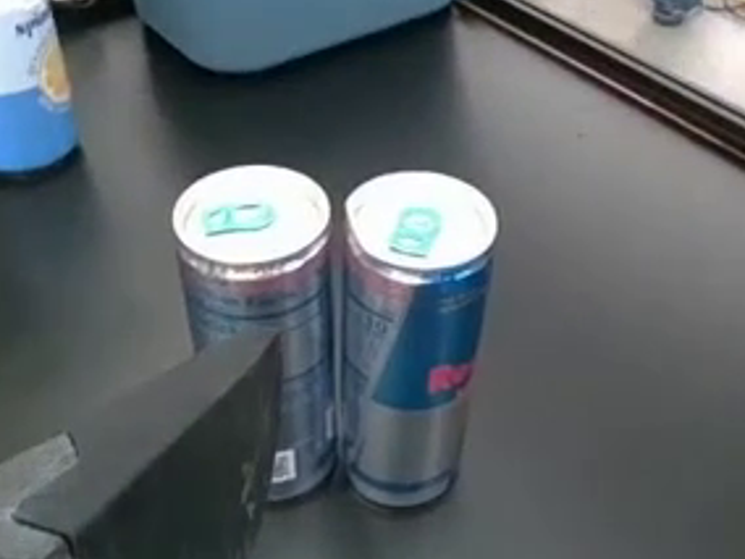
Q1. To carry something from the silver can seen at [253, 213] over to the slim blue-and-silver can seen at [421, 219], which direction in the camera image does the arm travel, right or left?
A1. right

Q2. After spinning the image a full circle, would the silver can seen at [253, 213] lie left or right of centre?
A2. left

